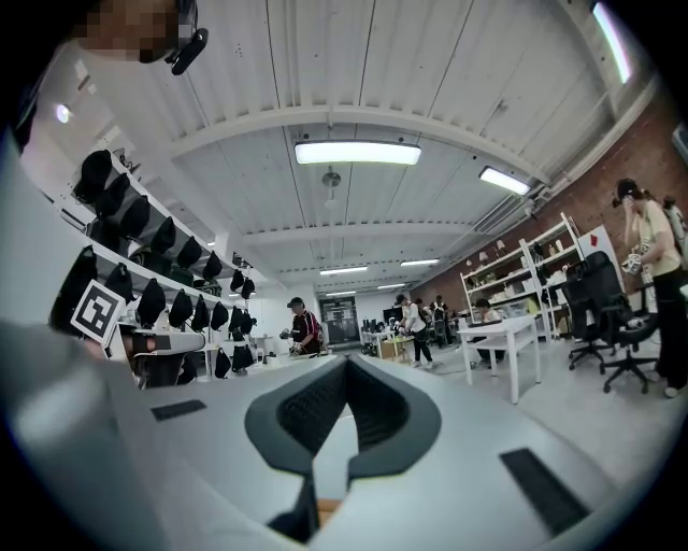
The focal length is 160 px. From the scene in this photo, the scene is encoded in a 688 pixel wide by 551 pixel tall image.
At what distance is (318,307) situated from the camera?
15.700ft

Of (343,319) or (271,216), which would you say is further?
(343,319)

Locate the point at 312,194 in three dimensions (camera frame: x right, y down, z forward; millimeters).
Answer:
(-515, -1152, 2111)

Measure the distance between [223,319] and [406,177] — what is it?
8.862 feet

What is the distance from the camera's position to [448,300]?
4633mm

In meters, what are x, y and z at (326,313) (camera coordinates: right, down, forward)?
(-0.676, 1.121, 4.737)

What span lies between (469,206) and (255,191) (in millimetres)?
3690

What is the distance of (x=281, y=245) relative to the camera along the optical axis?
321.6 cm

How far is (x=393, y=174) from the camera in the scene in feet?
6.334

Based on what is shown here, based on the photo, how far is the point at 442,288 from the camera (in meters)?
4.823

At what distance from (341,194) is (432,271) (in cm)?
403.6

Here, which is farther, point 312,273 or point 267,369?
point 312,273

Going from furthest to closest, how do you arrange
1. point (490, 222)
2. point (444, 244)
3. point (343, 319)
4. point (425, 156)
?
point (343, 319) → point (444, 244) → point (490, 222) → point (425, 156)

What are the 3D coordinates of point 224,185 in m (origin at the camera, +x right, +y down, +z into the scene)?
(-1.605, -1.165, 1.624)

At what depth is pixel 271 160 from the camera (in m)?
1.504

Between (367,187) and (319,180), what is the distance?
670 millimetres

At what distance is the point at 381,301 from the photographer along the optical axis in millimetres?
4875

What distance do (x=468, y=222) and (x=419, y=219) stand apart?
1373 millimetres

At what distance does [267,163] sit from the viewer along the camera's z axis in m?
1.519

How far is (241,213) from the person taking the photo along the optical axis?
2179mm

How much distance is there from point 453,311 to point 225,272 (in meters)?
5.608

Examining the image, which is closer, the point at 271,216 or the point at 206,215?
the point at 206,215

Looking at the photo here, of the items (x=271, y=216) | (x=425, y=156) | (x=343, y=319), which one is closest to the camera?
(x=425, y=156)
